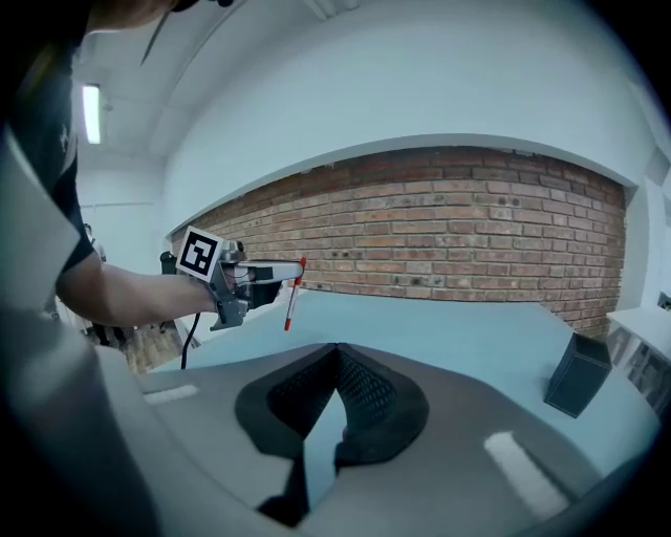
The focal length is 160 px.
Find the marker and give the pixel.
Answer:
[293, 298]

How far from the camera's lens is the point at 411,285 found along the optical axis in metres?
0.664

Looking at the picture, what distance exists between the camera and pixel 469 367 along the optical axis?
0.830 feet

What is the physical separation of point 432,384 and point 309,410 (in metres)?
0.070

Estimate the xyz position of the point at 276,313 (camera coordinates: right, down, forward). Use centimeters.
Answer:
(-25.5, 19.3, 61.4)

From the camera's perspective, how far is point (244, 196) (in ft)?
3.349

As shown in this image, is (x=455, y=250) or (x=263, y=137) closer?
(x=455, y=250)

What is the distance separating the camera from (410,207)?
613 millimetres

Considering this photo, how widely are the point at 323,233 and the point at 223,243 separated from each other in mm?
636

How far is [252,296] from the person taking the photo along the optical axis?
0.841ft

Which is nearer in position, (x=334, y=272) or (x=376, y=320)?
(x=376, y=320)

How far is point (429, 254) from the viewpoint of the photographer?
2.012ft

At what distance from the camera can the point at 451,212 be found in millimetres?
547

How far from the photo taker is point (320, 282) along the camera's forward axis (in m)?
0.859

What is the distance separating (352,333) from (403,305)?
274mm

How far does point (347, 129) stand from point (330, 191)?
0.970ft

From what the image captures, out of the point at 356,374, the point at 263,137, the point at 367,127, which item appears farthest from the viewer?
the point at 263,137

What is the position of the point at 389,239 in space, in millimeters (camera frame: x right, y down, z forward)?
(225, -117, 674)
